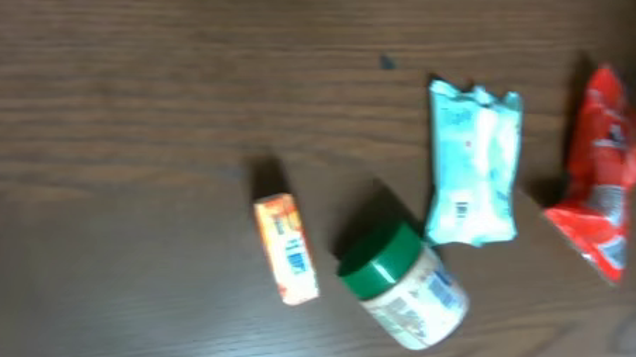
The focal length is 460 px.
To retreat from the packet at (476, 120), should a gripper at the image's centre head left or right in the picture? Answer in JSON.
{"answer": "left"}
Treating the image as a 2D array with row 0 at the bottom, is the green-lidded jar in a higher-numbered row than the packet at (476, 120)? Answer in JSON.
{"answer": "no"}
